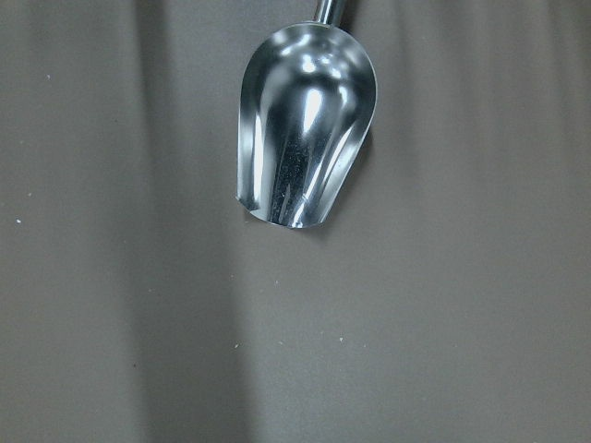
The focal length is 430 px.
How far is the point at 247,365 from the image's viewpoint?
0.34m

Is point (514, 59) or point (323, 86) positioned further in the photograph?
point (514, 59)

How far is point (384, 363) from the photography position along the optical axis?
13.30 inches

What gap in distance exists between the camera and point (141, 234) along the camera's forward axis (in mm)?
338

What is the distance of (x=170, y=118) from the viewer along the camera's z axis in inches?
13.26

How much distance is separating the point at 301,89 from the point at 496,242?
0.631 ft

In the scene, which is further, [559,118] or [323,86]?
[559,118]

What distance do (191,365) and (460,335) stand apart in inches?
8.42

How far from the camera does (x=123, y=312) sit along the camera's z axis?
33.9 centimetres

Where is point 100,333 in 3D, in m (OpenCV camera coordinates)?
(-0.156, 0.090, 0.339)

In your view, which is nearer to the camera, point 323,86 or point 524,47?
point 323,86

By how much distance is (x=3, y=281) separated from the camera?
1.112ft

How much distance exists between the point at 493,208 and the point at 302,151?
15.7 cm

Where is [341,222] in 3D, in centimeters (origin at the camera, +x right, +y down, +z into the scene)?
(3.5, 0.2, 33.7)

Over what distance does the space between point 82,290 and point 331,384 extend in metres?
0.21

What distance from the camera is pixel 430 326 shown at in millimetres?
337

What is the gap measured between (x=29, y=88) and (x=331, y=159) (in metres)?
0.25

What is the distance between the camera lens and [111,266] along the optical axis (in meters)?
0.34

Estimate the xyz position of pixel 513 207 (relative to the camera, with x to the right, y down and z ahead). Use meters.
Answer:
(0.171, -0.010, 0.336)

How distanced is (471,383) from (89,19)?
417mm

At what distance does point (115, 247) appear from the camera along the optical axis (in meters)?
0.34
